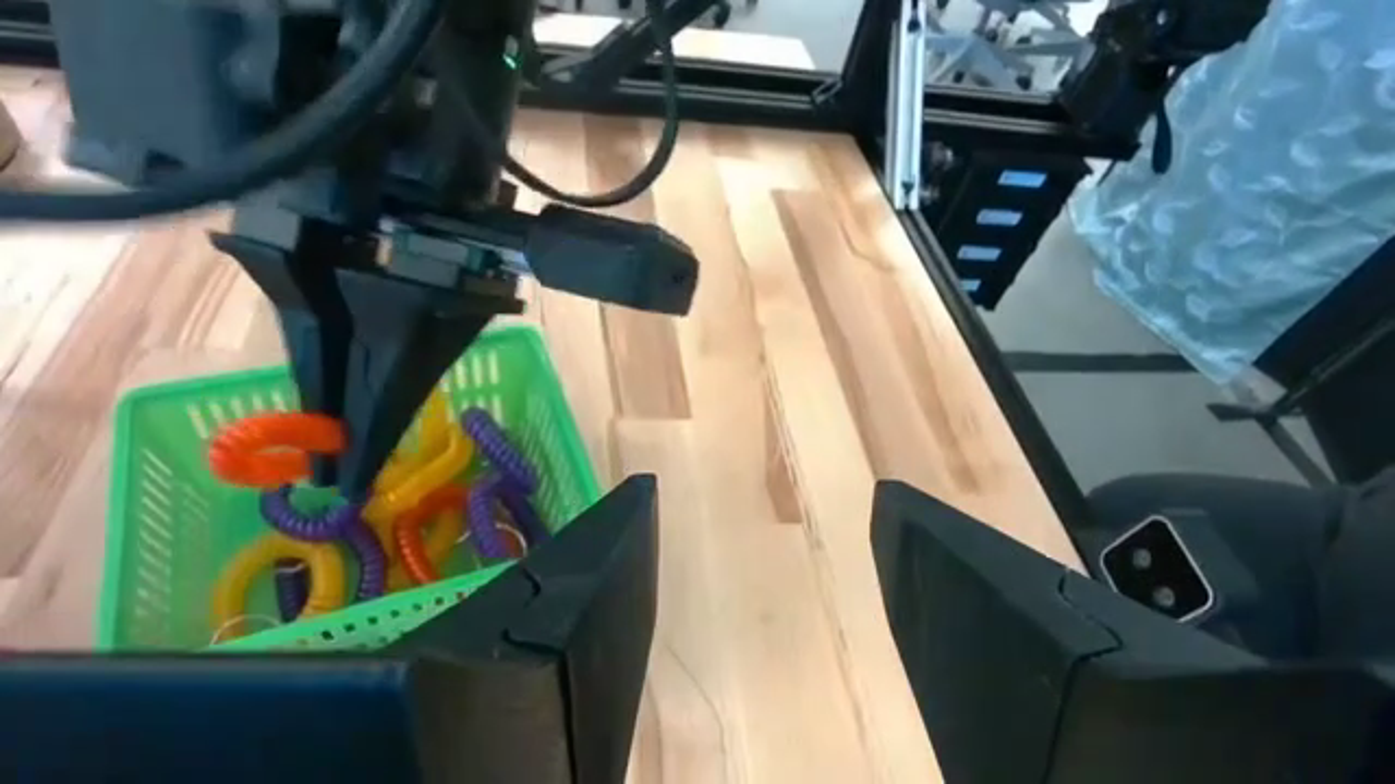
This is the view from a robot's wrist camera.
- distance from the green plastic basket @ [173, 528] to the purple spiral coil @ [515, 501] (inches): 4.7
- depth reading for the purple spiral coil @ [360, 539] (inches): 10.4
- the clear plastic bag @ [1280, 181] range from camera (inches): 67.3
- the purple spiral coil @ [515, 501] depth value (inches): 11.2
